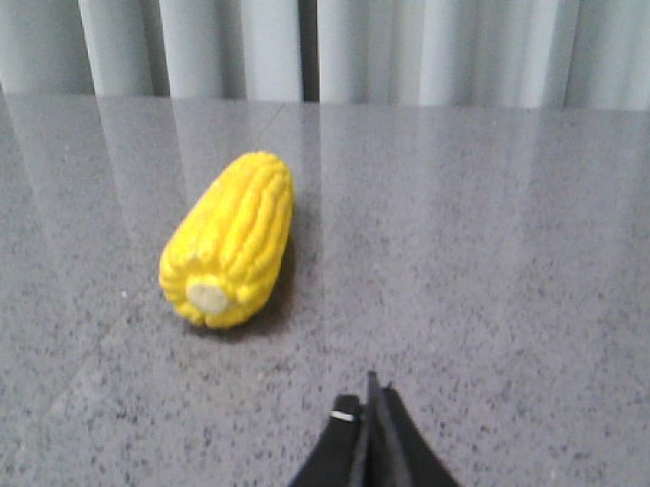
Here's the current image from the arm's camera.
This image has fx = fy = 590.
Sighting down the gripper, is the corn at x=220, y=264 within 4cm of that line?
nope

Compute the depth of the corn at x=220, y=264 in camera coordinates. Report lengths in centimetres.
The photo places the corn at x=220, y=264 at a depth of 25.3cm.

